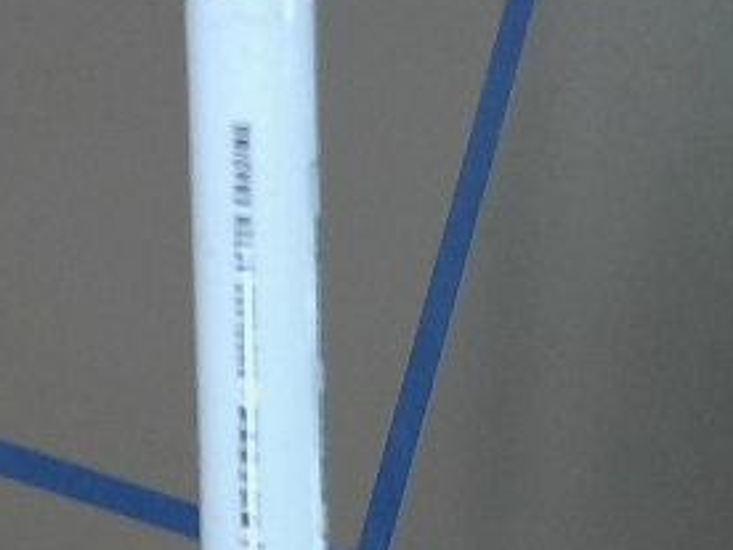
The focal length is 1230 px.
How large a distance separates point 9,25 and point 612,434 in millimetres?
237

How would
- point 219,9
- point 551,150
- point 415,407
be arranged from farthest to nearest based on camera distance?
point 551,150 → point 415,407 → point 219,9

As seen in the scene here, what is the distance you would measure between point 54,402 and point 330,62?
14.4cm

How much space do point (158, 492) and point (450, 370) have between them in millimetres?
105

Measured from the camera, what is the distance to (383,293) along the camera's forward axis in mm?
403

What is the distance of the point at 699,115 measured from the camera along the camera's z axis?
46.3 cm

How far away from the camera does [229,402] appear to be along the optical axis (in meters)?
0.137

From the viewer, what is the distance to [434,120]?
42.1 cm

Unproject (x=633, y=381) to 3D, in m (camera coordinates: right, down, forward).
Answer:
(0.089, 0.036, 0.434)

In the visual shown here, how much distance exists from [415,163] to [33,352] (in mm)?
142

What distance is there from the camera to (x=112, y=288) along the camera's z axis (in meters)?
0.367

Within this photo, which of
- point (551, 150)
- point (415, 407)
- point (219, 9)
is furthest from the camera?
point (551, 150)

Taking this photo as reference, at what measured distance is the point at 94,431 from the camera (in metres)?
0.358

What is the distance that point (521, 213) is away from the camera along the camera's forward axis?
42.8cm

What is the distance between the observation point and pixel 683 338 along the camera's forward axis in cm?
44.5

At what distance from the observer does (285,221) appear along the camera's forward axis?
0.448 ft

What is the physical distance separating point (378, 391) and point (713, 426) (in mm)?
125

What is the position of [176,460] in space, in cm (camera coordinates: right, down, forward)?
(-5.7, 5.6, 36.6)

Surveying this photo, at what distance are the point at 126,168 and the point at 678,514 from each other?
21.9cm

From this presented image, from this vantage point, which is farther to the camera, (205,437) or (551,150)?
(551,150)

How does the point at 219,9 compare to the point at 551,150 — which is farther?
the point at 551,150

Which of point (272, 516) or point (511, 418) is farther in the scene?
point (511, 418)

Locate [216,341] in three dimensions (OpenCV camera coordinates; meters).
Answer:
(-0.017, 0.007, 0.138)
